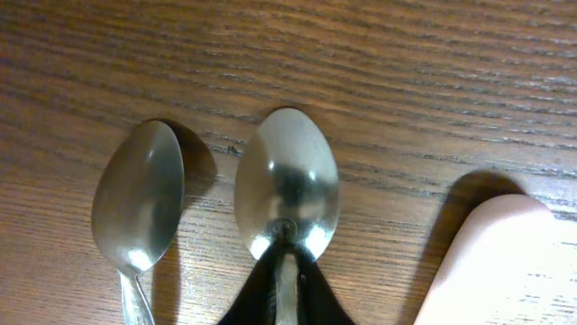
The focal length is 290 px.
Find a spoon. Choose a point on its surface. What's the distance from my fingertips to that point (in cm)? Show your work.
Where the fingertips would meet: pixel (286, 267), depth ≈ 9.5 cm
Spoon: pixel (137, 204), depth ≈ 7.9 cm
Forward = object depth - fingertip depth = 7.9 - 9.5 = -1.6 cm
Right of the fingertips ≈ -4.0 cm
Down from the fingertips ≈ -2.3 cm
Total distance = √(forward² + right² + down²) = √((-1.6)² + (-4.0)² + (-2.3)²) = 4.9 cm
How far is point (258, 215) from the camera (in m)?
0.083
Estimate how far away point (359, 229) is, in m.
0.089
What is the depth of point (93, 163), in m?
0.092
